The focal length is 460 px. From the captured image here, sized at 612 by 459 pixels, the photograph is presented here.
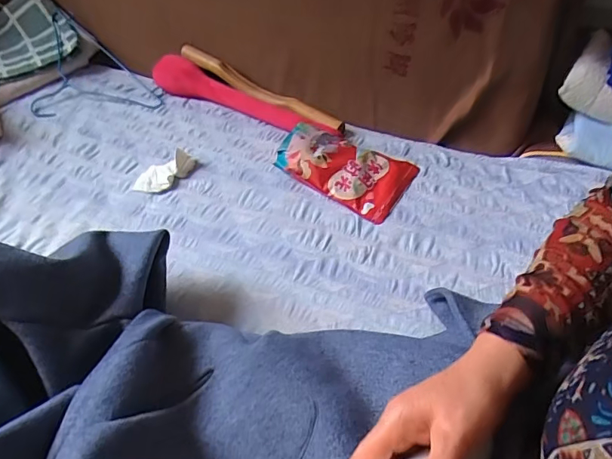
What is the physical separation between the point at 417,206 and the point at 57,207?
603mm

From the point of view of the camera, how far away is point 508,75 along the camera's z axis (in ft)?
2.217

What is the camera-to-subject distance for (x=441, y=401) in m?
0.295

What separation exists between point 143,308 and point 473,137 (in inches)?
22.81

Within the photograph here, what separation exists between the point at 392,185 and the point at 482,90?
0.688ft

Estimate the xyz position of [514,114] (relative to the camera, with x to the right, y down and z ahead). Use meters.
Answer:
(0.337, -0.186, 0.717)

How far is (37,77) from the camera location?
1069 mm

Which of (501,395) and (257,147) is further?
(257,147)

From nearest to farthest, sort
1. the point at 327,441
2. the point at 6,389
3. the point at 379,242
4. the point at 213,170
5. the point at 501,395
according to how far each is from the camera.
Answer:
1. the point at 501,395
2. the point at 327,441
3. the point at 6,389
4. the point at 379,242
5. the point at 213,170

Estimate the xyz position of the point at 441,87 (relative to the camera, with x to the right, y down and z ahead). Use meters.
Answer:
(0.233, -0.243, 0.764)

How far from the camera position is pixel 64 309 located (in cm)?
48.6

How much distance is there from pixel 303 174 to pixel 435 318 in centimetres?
31.8

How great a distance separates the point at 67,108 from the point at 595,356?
1070 mm

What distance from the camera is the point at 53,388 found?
46.6 centimetres

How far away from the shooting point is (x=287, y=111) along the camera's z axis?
873mm

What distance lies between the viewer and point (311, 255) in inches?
25.53

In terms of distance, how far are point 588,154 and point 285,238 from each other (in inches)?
19.09

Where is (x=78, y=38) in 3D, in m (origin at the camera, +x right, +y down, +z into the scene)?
(-0.513, -0.432, 1.067)

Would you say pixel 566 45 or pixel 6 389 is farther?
pixel 566 45

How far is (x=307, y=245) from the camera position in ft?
2.169

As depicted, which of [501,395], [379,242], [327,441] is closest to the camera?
[501,395]

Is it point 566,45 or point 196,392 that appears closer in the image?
point 196,392

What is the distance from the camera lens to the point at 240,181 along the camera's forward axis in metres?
0.788
